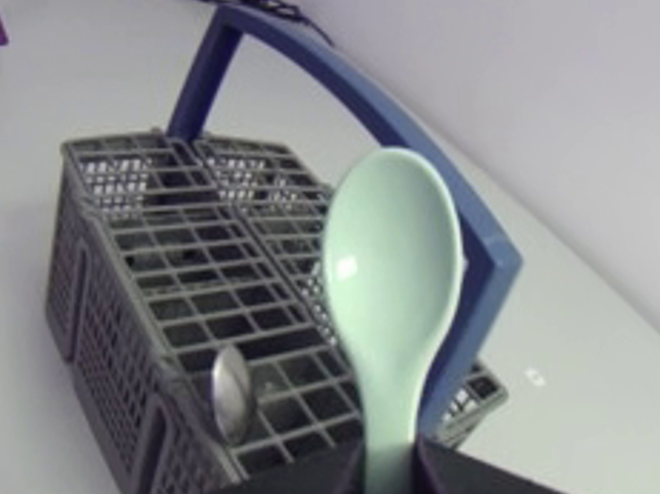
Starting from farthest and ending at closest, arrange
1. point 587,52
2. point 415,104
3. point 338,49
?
point 338,49 → point 415,104 → point 587,52

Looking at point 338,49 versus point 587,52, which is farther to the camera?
point 338,49

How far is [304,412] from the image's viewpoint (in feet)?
0.778

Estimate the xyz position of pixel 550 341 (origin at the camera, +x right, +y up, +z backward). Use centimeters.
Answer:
(20.5, -8.8, -58.0)

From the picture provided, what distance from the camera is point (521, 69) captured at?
815 millimetres

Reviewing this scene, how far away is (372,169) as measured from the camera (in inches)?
4.32

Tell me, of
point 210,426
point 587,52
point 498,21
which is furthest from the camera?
point 498,21

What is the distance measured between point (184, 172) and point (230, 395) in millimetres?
164

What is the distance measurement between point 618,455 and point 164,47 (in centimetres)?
70.4

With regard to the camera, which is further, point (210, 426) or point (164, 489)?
point (164, 489)

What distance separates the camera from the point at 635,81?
696 mm

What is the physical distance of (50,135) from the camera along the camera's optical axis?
1.779ft

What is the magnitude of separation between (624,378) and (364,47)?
683 mm

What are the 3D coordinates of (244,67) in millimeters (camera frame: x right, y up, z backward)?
(-117, 240, -841)

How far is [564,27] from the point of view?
2.492ft

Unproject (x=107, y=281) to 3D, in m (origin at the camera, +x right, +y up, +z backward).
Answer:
(-0.102, -0.015, -0.284)

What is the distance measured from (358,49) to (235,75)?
304 millimetres

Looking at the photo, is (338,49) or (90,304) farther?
(338,49)

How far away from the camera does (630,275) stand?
723 millimetres

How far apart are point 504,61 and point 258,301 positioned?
2.186ft

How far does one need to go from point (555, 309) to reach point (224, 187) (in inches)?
16.39

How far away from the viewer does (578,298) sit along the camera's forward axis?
67.0cm

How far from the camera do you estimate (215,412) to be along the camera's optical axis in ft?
0.665
